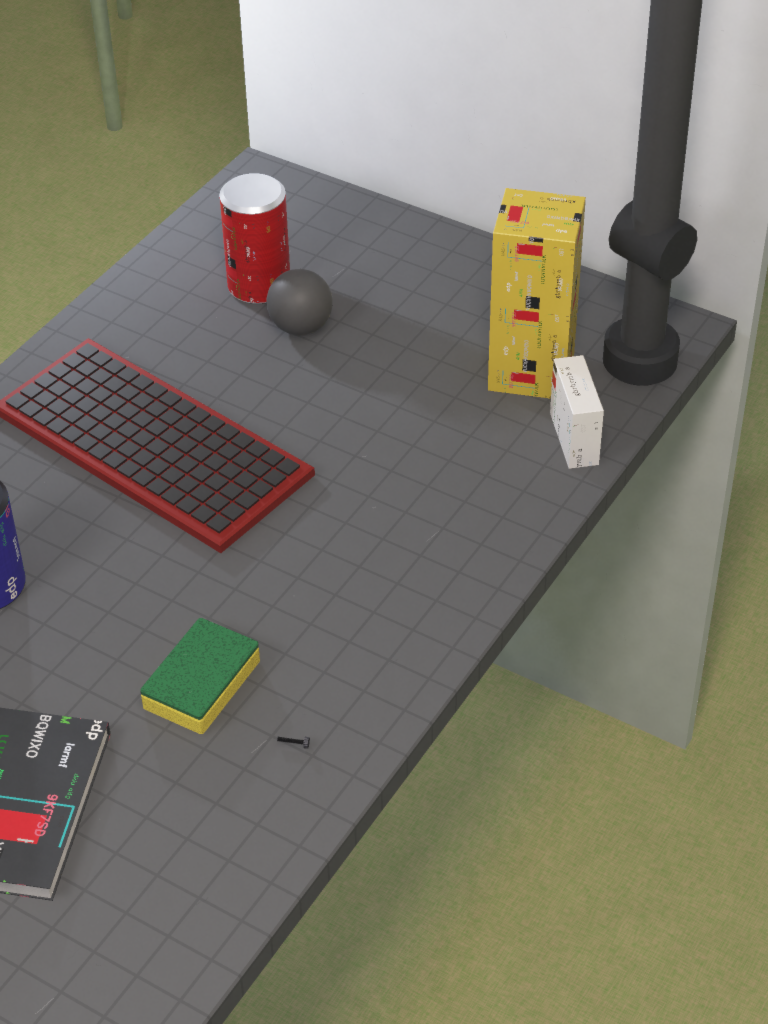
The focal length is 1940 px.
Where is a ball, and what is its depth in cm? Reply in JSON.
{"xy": [299, 302], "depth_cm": 192.2}
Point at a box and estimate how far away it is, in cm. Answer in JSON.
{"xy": [534, 289], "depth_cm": 180.6}
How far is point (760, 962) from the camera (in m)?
2.277
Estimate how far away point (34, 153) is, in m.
3.456
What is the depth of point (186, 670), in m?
1.625
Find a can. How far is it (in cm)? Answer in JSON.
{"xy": [254, 235], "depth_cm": 193.9}
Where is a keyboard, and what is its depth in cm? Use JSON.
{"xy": [155, 444], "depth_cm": 183.4}
